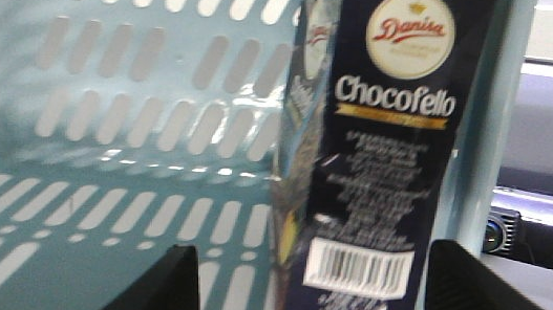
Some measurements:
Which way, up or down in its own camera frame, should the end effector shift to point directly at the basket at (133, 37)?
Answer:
Up.
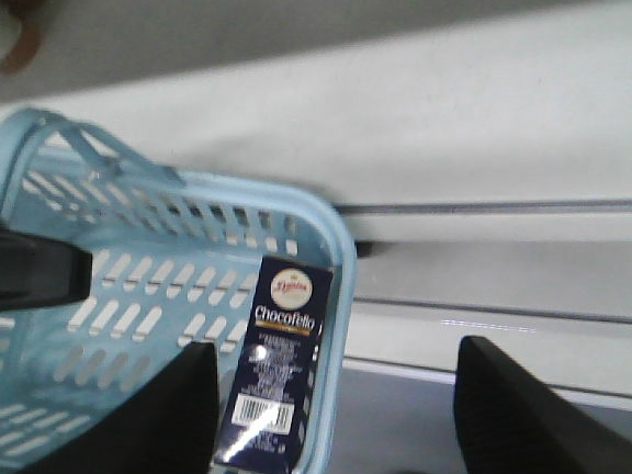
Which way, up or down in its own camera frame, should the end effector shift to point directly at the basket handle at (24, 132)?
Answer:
Up.
